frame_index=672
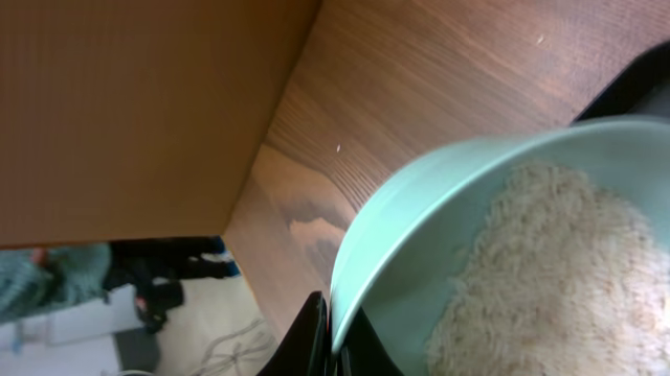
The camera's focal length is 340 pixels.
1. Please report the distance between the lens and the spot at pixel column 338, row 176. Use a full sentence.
The scene depth at the spot at pixel column 338, row 176 is 14.1 inches.
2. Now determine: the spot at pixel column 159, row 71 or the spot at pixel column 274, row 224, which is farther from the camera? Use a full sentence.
In terms of distance to the camera, between the spot at pixel column 159, row 71 and the spot at pixel column 274, row 224 the larger belongs to the spot at pixel column 274, row 224.
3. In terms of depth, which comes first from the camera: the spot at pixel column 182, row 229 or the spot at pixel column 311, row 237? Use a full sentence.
Between the spot at pixel column 182, row 229 and the spot at pixel column 311, row 237, the lens is nearest to the spot at pixel column 311, row 237.
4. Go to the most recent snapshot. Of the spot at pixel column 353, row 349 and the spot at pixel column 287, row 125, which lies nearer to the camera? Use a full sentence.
Of the spot at pixel column 287, row 125 and the spot at pixel column 353, row 349, the one nearer the lens is the spot at pixel column 353, row 349.
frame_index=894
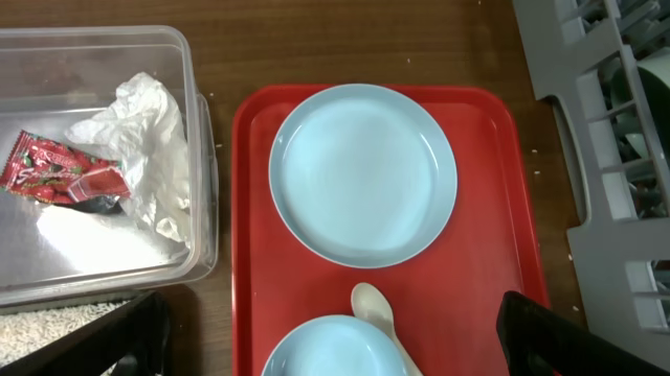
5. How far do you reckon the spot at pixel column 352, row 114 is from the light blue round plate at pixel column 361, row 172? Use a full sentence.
A straight line from the spot at pixel column 352, row 114 to the light blue round plate at pixel column 361, row 172 would be 2.5 inches long.
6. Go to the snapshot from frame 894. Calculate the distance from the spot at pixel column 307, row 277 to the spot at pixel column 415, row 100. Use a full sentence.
A straight line from the spot at pixel column 307, row 277 to the spot at pixel column 415, row 100 would be 8.7 inches long.
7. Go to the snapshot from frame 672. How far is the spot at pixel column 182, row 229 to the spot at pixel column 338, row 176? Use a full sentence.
The distance from the spot at pixel column 182, row 229 to the spot at pixel column 338, row 176 is 11.2 inches.
